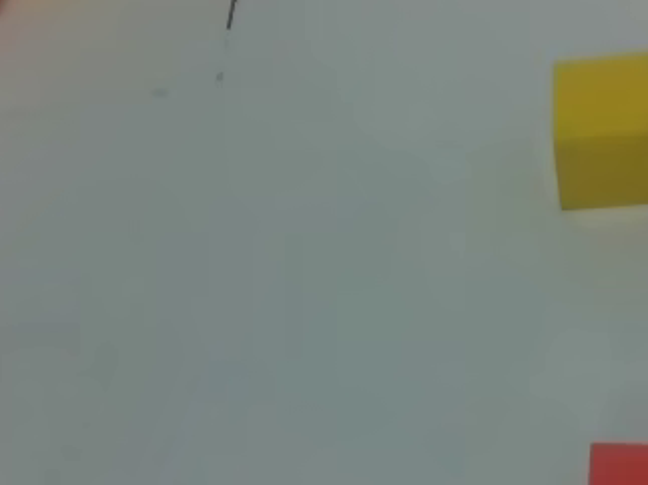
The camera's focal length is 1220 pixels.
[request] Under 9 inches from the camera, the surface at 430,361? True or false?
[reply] false
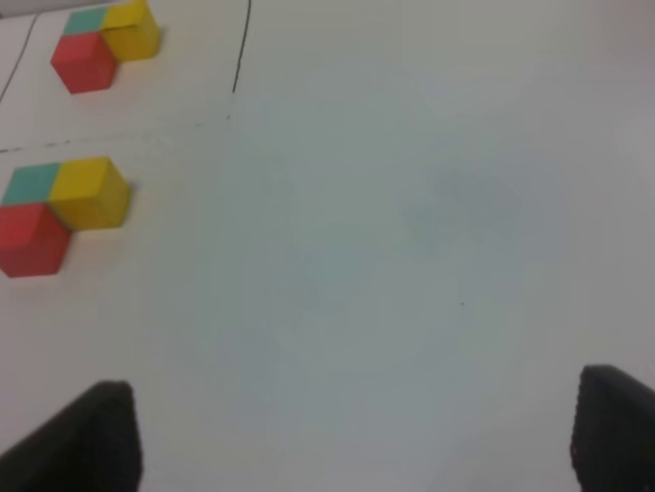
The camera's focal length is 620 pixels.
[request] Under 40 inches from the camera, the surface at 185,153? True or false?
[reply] true
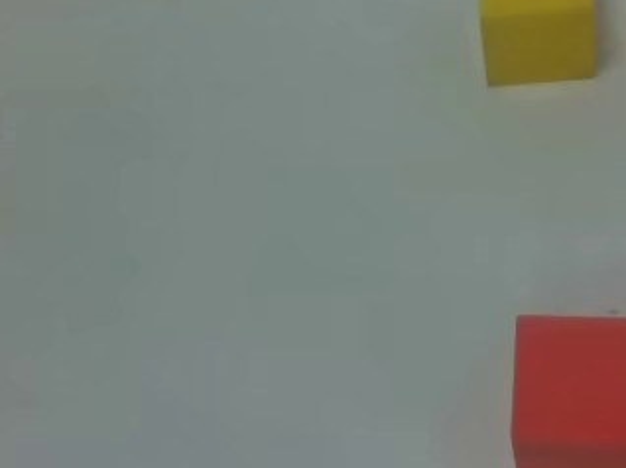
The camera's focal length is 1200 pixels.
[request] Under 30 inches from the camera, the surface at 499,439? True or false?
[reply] true
